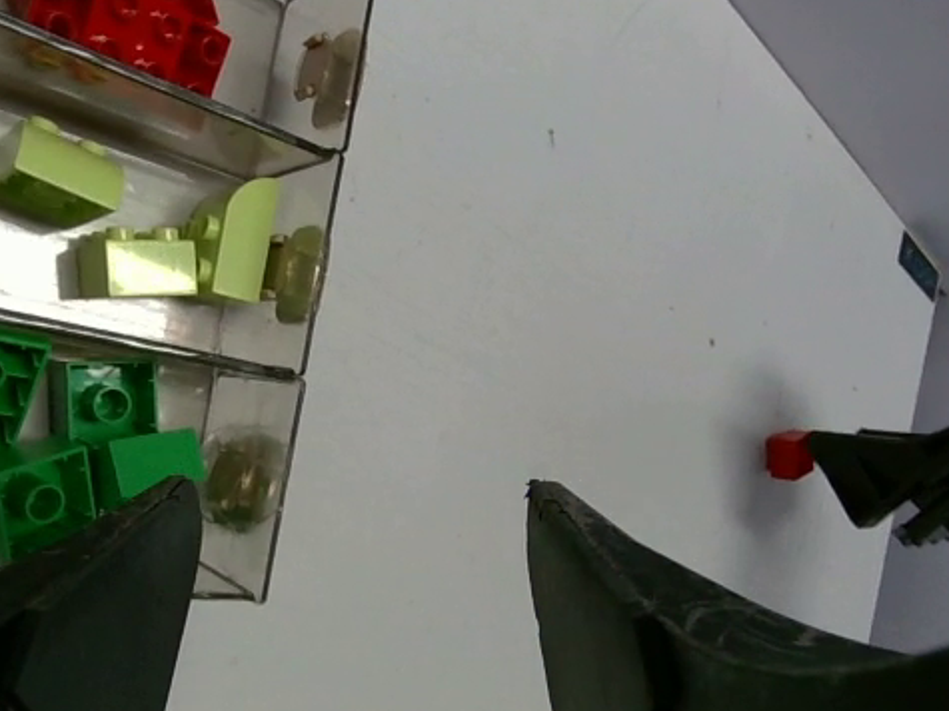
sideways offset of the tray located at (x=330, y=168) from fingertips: Left: 1.6 cm
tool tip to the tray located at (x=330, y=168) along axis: 15.7 cm
